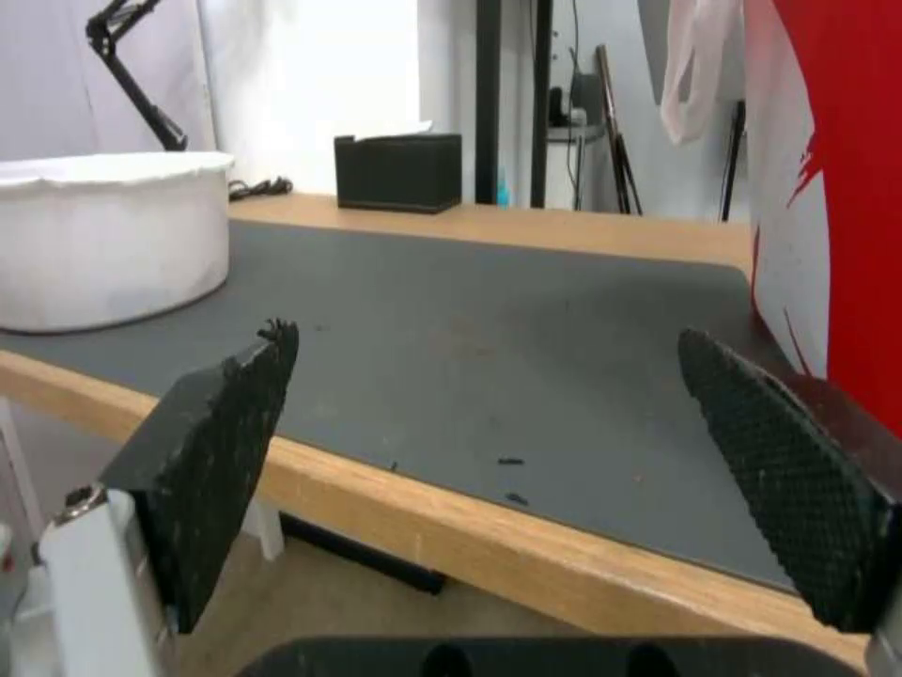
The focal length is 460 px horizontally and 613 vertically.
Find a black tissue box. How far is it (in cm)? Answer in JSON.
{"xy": [399, 173], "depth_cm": 78.1}
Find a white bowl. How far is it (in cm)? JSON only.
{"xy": [108, 241], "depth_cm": 35.6}
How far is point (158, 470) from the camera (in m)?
0.076
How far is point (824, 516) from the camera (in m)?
0.078
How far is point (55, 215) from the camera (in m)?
0.336
